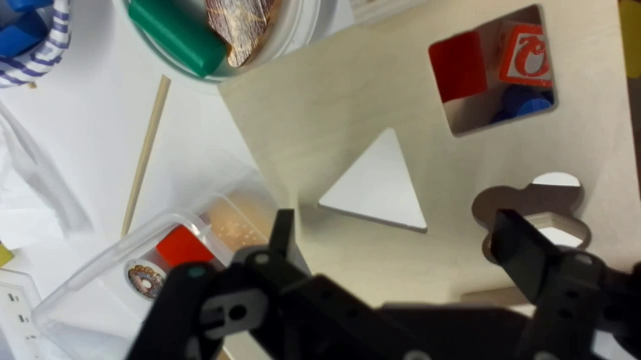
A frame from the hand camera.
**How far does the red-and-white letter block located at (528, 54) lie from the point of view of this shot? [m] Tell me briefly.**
About 0.213 metres from the camera.

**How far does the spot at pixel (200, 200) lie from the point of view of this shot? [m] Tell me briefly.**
About 0.346 metres from the camera.

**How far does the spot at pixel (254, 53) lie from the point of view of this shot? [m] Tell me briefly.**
About 0.261 metres from the camera.

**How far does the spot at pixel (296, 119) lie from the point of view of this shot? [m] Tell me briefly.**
About 0.149 metres from the camera.

